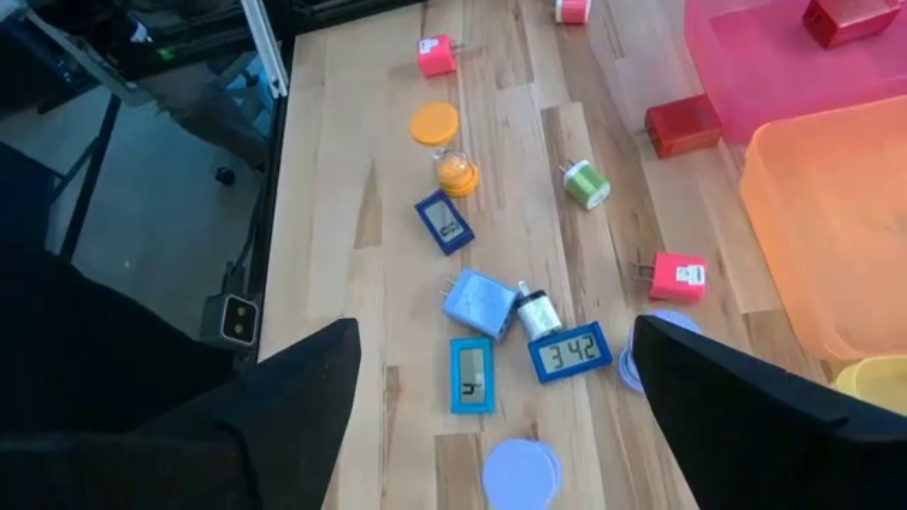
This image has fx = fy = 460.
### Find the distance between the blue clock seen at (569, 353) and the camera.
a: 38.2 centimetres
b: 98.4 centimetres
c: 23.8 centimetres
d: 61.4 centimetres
a: 38.2 centimetres

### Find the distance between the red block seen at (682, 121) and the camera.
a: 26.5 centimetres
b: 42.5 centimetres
b: 42.5 centimetres

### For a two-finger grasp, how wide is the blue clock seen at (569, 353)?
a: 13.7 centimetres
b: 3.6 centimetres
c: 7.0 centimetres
b: 3.6 centimetres

